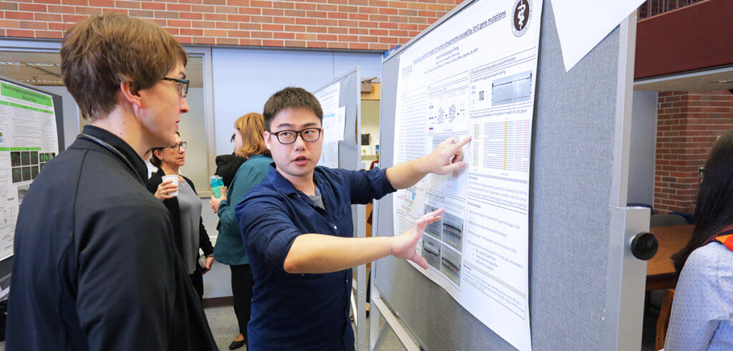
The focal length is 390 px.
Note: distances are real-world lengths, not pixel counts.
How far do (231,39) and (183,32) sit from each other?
1.35ft

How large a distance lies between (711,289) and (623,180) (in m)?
0.66

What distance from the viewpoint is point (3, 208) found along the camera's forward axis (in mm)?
1979

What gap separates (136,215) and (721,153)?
1571 millimetres

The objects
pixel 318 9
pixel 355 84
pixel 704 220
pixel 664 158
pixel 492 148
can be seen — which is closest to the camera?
pixel 492 148

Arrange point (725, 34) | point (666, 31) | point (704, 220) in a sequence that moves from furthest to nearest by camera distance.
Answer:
point (666, 31) → point (725, 34) → point (704, 220)

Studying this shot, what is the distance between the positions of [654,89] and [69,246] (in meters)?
4.33

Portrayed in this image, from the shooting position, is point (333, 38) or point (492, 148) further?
point (333, 38)

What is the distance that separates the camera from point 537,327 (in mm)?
813

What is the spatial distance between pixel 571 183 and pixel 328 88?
2.10 metres

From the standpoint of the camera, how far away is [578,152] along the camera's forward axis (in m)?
0.71

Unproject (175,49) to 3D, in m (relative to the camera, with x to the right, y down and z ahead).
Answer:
(-0.42, -0.28, 0.86)

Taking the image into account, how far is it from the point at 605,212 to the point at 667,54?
296 cm

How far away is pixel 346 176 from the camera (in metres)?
1.53

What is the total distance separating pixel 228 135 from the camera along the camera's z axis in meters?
3.75

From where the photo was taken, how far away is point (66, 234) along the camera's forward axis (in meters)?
0.65

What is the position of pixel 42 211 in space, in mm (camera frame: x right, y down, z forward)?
(-561, 63, 677)

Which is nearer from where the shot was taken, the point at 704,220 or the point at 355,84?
the point at 704,220

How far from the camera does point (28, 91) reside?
220 centimetres

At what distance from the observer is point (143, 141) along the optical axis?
847 mm

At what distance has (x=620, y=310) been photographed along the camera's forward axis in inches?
24.3

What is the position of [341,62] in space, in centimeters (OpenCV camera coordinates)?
(-26, -113, 393)

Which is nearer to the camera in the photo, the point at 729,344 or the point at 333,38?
the point at 729,344
